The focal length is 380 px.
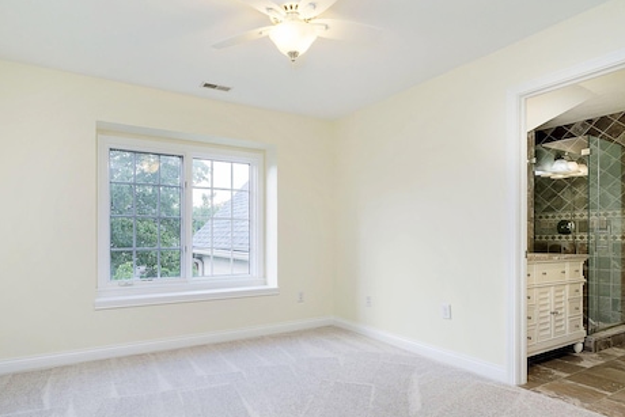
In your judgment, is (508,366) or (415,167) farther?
(415,167)

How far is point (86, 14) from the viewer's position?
2.36m

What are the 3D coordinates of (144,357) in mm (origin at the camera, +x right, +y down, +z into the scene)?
(-1500, 1334, 3189)

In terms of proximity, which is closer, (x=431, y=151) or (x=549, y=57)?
(x=549, y=57)

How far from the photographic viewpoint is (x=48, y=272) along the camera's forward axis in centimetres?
295

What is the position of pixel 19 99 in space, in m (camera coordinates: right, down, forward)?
(-2.34, -0.86, 2.92)

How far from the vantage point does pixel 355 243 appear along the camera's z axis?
14.3 ft

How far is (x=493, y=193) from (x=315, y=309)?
2.35 metres

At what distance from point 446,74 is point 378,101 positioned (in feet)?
2.59

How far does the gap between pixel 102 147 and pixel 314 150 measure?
228 cm

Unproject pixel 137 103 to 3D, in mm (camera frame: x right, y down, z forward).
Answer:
(-1618, -956, 3473)

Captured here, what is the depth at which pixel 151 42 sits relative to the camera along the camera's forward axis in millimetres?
2735

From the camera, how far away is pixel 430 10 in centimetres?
250

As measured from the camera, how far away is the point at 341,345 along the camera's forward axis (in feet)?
12.1

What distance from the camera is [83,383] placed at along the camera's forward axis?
2560 millimetres

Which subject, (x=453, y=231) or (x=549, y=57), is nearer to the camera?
(x=549, y=57)

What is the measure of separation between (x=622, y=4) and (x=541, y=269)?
2.00 m

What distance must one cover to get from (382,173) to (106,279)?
2921mm

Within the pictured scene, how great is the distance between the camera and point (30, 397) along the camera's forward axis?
2.30 metres

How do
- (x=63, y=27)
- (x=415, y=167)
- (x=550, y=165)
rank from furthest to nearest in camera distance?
(x=550, y=165)
(x=415, y=167)
(x=63, y=27)

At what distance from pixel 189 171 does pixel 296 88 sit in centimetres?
140

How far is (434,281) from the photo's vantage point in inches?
136

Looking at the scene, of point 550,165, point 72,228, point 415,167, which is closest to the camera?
point 72,228
